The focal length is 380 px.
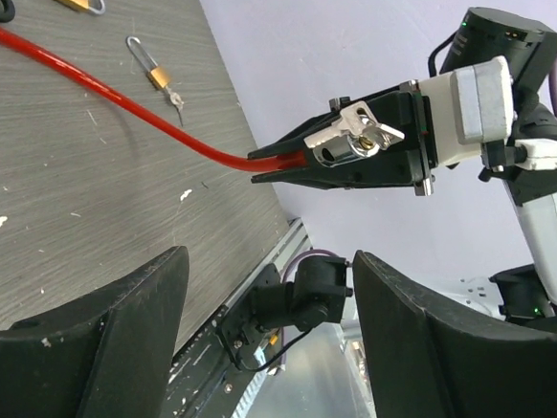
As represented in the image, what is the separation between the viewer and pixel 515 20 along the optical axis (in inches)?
10.92

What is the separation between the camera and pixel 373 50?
27.15 inches

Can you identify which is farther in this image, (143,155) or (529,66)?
(143,155)

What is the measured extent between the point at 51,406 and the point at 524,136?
0.35 metres

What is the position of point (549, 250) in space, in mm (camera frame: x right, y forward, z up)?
(274, 377, -42)

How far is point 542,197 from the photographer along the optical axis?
33.5 cm

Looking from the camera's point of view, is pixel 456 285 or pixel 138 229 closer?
pixel 138 229

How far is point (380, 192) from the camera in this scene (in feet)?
2.53

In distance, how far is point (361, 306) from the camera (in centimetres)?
13.2

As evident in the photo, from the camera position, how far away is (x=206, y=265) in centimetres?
49.6

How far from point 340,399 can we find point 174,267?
73.9 cm

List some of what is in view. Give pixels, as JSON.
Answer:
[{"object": "red cable", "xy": [111, 93]}]

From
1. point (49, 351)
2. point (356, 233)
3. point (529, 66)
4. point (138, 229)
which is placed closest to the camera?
point (49, 351)

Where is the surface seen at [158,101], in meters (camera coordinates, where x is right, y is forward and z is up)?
(-0.162, 0.504, 0.144)

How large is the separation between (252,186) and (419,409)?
2.003ft

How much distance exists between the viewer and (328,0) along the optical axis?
0.69 meters

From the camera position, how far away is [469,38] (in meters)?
0.28

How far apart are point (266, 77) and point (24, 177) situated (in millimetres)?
546
